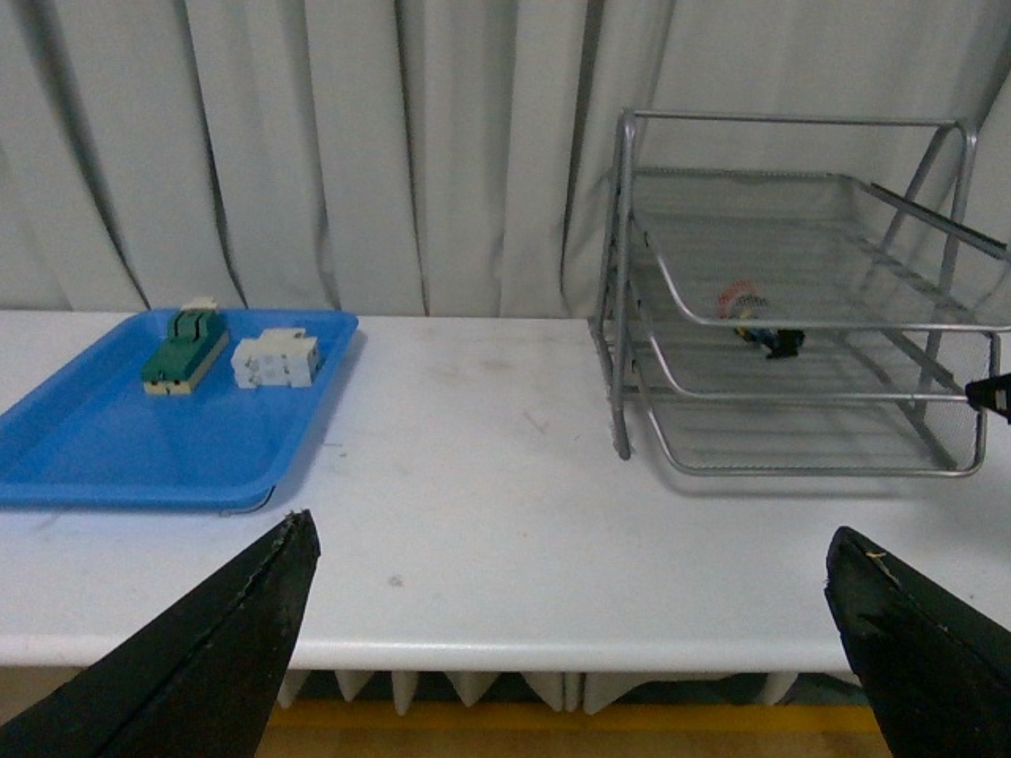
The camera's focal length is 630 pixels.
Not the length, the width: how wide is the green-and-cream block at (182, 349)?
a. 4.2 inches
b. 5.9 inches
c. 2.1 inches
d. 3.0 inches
c

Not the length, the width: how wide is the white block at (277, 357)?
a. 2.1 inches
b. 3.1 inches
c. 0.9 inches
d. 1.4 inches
b

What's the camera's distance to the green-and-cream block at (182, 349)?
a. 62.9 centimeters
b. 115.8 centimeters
a

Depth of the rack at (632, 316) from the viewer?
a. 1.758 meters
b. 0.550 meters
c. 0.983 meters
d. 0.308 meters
b

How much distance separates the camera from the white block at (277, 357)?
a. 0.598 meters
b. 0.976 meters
a

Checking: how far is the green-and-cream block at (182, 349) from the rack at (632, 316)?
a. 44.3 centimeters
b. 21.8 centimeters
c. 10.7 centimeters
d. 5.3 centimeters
a

